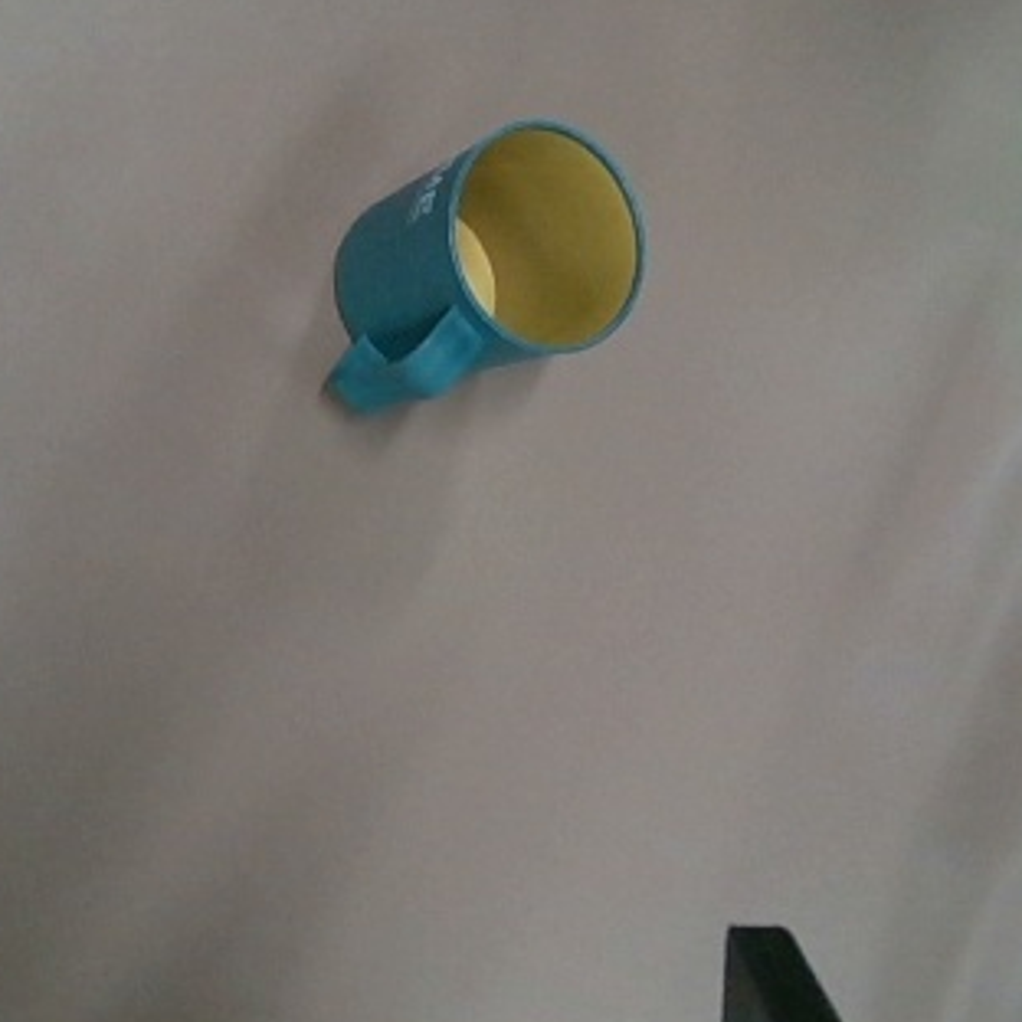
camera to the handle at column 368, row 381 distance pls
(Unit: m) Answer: 0.464 metres
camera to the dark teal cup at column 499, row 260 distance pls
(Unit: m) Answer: 0.496 metres
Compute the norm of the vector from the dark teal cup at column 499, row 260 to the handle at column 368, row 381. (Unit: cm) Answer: 7.7 centimetres
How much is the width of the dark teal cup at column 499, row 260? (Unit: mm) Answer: 67 millimetres
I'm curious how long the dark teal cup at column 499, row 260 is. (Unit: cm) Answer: 11.5 centimetres
